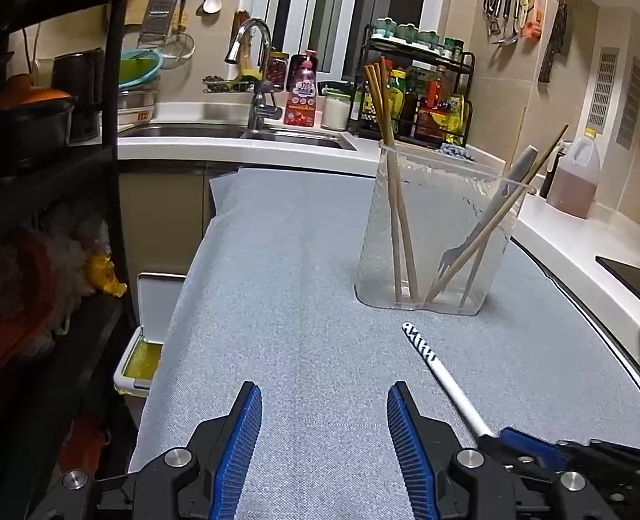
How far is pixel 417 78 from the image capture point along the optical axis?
1.157 m

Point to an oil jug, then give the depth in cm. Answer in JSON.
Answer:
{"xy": [574, 178], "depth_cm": 75.1}

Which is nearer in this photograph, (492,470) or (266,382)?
(492,470)

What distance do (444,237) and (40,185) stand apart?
60.5cm

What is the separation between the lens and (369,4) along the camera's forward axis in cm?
115.0

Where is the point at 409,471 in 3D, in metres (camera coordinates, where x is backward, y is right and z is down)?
(-0.083, 0.025, 0.057)

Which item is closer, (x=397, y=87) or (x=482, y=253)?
(x=482, y=253)

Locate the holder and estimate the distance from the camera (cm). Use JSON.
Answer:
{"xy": [442, 201], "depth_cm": 31.0}

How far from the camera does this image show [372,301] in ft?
1.151

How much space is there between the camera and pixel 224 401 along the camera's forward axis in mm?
219

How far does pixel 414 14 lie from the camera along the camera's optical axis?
45.88 inches

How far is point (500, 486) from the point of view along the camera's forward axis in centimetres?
6.0

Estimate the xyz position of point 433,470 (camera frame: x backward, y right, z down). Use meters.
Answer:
(-0.071, 0.027, 0.049)

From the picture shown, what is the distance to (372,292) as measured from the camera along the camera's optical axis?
34.9cm

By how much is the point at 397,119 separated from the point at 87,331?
3.750ft

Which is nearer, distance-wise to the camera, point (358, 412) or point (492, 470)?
point (492, 470)

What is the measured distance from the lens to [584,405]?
0.249 m

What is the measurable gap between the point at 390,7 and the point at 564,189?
974mm

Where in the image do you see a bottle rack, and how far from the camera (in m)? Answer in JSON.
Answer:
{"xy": [413, 97], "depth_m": 1.160}

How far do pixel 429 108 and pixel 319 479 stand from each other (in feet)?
3.985

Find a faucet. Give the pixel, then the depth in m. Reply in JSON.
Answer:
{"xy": [258, 102], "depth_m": 1.082}
